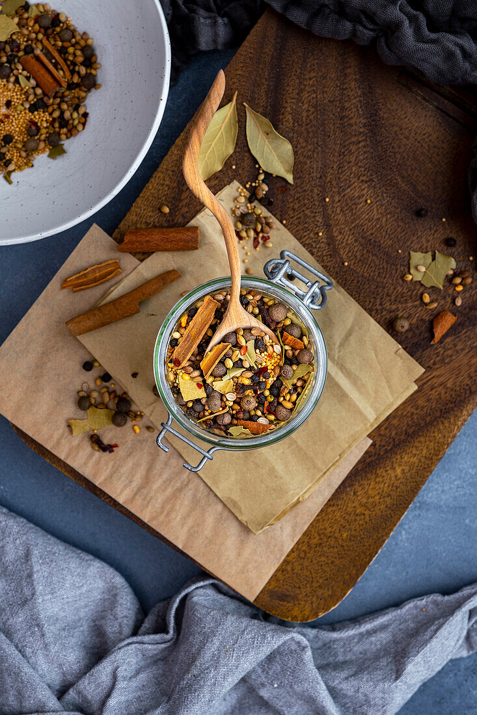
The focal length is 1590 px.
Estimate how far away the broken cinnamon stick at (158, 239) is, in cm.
84.0
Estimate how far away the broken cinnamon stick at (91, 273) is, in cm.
84.5
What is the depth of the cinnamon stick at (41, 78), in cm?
85.6
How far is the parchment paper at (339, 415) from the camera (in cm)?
84.4
